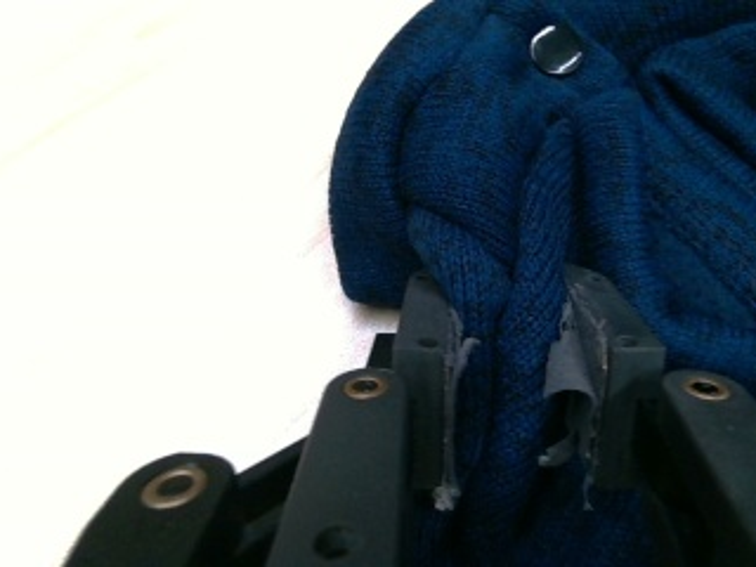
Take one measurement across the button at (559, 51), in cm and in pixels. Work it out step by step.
Real span ≈ 1.2 cm
Opposite edges: (530, 51), (582, 51)
Span in the image = 582 − 530 = 52 px
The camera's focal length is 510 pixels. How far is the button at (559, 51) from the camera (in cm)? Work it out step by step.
Distance from the camera = focal length × real span ÷ span in the image = 510 × 1.2 ÷ 52 = 11.8 cm
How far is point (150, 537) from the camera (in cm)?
4.9
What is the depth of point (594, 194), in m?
0.10
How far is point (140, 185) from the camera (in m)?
0.13
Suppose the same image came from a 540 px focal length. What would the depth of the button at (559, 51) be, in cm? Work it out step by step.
Distance from the camera = focal length × real span ÷ span in the image = 540 × 1.2 ÷ 52 = 12.5 cm
